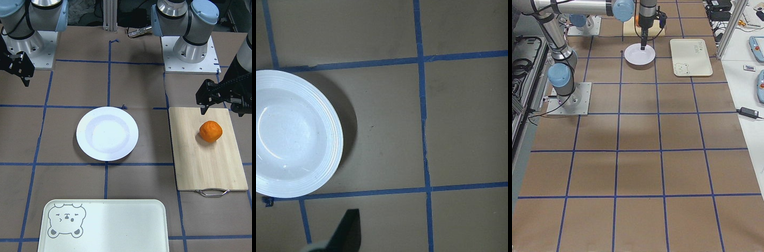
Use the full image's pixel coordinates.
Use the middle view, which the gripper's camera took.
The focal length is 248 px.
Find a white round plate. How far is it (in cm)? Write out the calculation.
Pixel: (289, 141)
Edge pixels: (293, 74), (293, 197)
Size in the image = 197 − 74 = 123 px
Physical size ≈ 21.7 cm
Depth = focal length × physical size / size in the image = 248 × 21.7 / 123 = 43.8 cm
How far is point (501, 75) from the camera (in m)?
0.422
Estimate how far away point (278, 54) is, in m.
0.414
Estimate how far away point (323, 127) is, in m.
0.421
